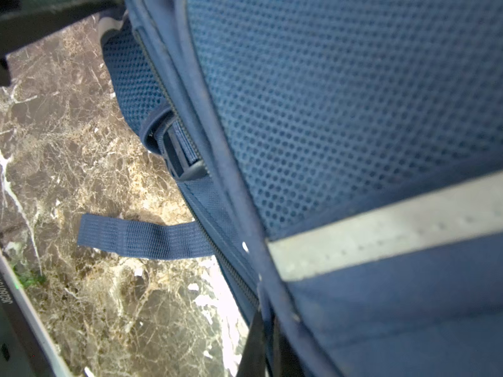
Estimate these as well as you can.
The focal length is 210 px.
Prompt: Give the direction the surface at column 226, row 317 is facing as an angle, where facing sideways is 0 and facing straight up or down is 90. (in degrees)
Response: approx. 90°

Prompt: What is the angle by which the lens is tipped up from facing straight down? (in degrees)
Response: approx. 24°

